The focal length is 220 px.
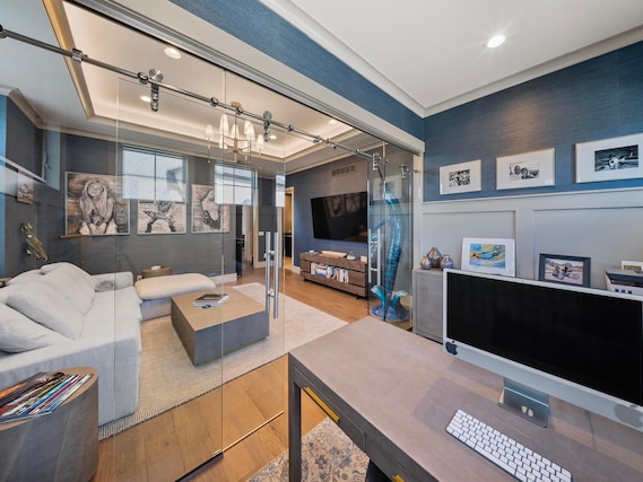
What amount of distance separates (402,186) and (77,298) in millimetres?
3436

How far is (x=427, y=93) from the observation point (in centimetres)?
242

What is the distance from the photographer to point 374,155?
117 inches

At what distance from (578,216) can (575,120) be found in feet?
2.80

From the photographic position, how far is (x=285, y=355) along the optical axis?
2387 mm

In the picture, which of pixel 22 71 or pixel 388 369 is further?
pixel 22 71

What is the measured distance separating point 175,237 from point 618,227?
385 centimetres

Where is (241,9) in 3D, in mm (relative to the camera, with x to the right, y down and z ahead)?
(-462, -1376, 1365)

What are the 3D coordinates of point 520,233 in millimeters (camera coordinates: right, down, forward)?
(2044, -81, 2147)

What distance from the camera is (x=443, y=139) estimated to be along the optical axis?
2.70 metres

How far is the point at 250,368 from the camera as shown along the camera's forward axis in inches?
85.0

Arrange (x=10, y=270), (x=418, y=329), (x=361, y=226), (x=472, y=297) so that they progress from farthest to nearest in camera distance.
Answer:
(x=361, y=226) → (x=418, y=329) → (x=10, y=270) → (x=472, y=297)

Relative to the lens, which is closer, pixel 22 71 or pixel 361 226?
pixel 22 71

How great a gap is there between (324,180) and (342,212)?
1046 millimetres

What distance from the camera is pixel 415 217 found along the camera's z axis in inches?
117

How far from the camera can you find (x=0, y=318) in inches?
47.7

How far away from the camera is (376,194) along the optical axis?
11.0ft

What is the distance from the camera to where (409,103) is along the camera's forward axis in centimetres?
259

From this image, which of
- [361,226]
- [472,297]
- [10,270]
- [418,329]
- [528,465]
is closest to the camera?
[528,465]

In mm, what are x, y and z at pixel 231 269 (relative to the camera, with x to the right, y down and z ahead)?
(-954, 306, 2505)

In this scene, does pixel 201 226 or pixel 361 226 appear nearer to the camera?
pixel 201 226

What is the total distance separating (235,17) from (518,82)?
8.58 feet

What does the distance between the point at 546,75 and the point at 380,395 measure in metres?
3.09
